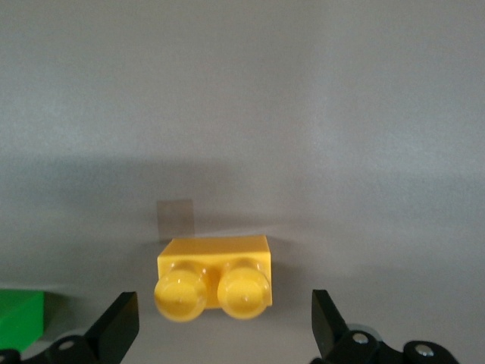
Query: Should a gripper that must stay clear of the green brick at 21,318 avoid moving left from the block at 214,277, as seen by the camera?
Result: Yes
Query: After rotating the image 360 degrees, is the green brick at 21,318 on the left or right of the block at 214,277?
Result: Left
